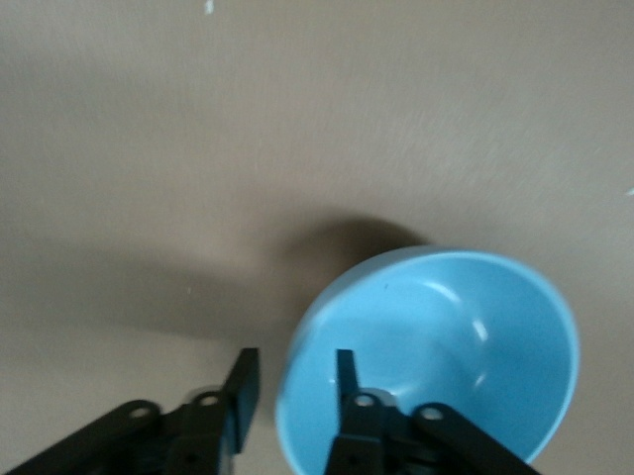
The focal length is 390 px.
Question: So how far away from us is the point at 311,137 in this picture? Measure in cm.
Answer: 17.2 cm

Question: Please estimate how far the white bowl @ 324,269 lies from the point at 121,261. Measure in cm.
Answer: I can't find the white bowl in this picture.

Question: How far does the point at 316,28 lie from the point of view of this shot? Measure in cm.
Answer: 16.0 cm

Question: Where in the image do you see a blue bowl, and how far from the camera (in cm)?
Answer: 436,356, 20.2 cm

